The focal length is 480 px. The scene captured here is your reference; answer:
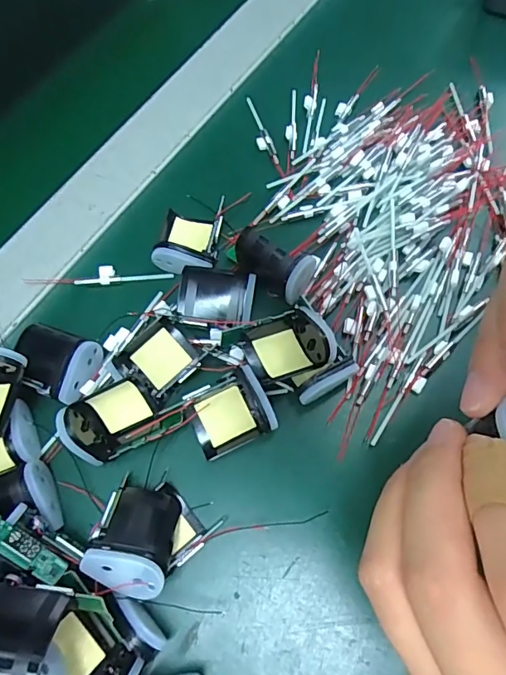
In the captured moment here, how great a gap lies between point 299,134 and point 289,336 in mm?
151

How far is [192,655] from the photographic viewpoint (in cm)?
22.2

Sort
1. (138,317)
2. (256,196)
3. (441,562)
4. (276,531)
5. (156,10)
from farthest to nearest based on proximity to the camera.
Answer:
1. (156,10)
2. (256,196)
3. (138,317)
4. (276,531)
5. (441,562)

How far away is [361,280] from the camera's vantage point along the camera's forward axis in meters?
0.281

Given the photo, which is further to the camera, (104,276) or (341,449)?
(104,276)

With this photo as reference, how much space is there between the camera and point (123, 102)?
1017 millimetres

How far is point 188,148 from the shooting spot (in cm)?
33.0

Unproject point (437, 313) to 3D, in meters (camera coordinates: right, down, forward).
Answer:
(0.106, -0.014, 0.277)

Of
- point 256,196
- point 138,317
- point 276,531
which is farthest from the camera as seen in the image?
point 256,196

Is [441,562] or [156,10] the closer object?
[441,562]

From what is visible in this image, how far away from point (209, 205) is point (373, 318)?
0.129 metres

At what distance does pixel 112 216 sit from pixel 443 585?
0.912 feet

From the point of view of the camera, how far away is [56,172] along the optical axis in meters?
1.054

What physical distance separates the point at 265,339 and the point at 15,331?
0.151 metres

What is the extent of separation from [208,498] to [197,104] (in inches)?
10.80

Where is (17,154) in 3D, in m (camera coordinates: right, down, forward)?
(-0.481, -0.374, 0.989)

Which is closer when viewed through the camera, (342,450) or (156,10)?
(342,450)

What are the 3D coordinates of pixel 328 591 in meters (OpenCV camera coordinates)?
(0.036, 0.121, 0.230)

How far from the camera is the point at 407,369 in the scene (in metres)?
0.264

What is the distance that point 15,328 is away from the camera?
0.289 m

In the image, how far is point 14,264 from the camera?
0.997 feet

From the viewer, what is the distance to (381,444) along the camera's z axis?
0.832 feet

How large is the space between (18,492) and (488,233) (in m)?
0.295
